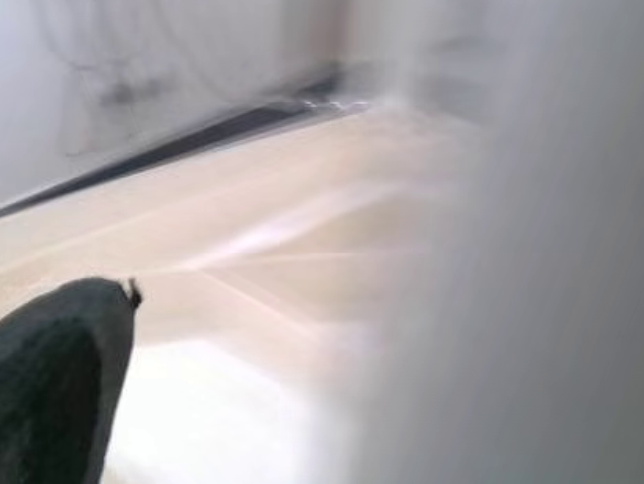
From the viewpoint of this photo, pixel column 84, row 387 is 0.078 m away.
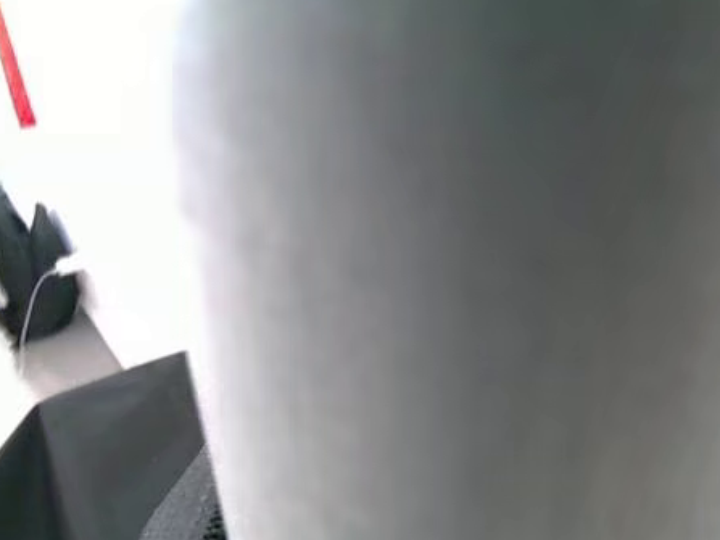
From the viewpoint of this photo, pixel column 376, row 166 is 0.046 m away.
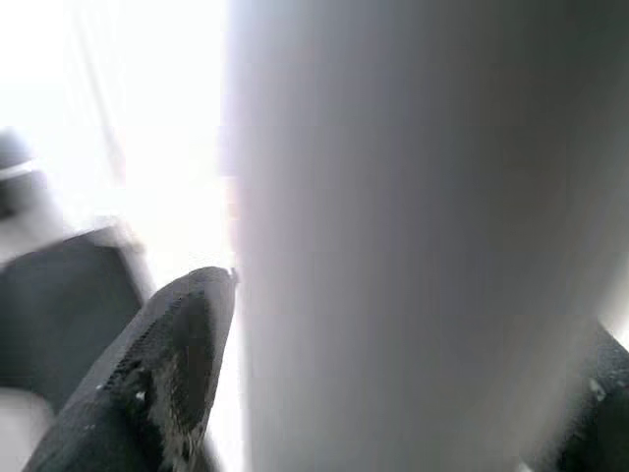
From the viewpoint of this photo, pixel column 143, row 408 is 0.062 m away.
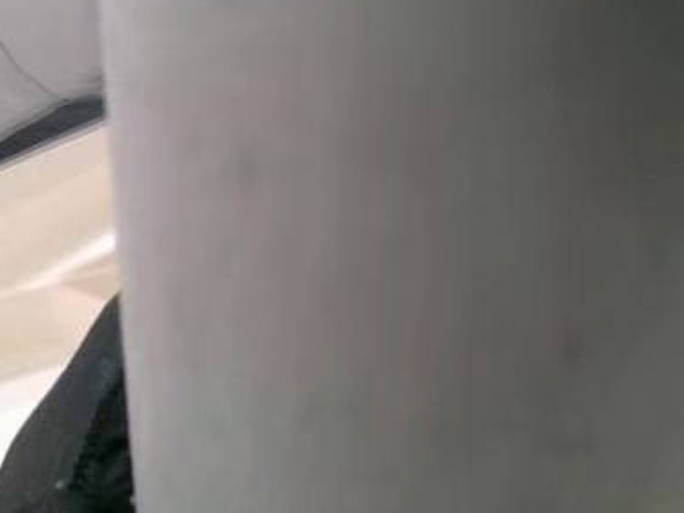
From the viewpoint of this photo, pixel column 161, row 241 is 0.054 m away.
